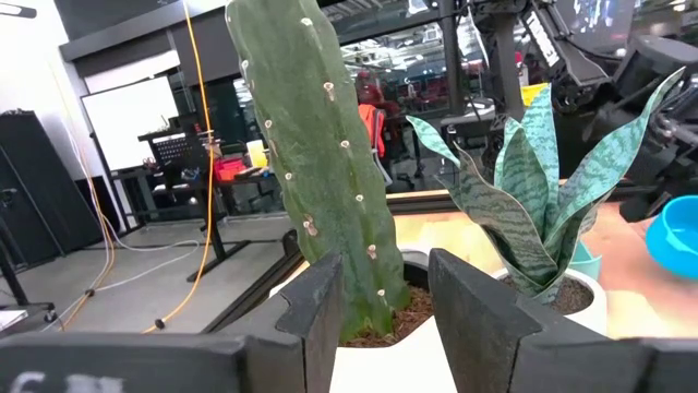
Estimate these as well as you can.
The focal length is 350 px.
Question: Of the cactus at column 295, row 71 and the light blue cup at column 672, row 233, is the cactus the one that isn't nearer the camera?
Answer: no

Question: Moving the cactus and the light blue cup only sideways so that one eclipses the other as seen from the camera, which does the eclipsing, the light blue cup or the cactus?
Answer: the cactus

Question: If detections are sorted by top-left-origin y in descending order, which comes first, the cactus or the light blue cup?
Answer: the light blue cup

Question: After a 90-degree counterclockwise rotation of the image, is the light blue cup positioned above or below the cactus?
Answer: above

